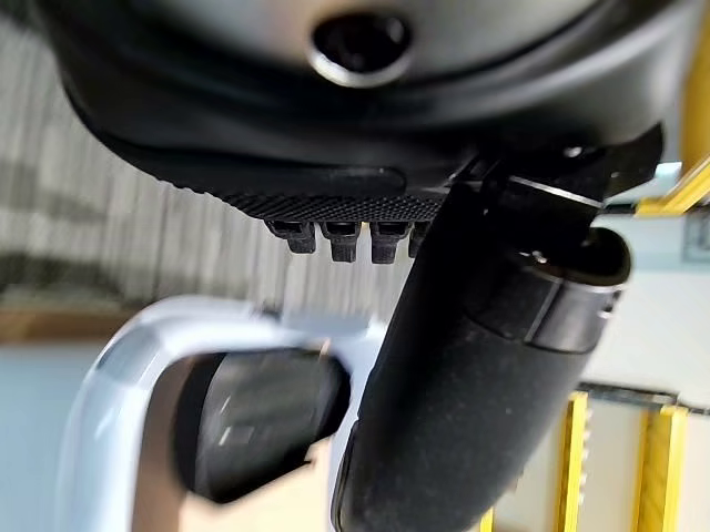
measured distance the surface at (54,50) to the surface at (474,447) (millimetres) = 93
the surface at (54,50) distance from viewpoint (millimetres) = 43
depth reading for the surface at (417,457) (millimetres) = 72
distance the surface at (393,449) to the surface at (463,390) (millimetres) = 23
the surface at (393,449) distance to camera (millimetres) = 74
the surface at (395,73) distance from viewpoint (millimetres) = 43
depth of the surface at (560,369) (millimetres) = 60
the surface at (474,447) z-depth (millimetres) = 68
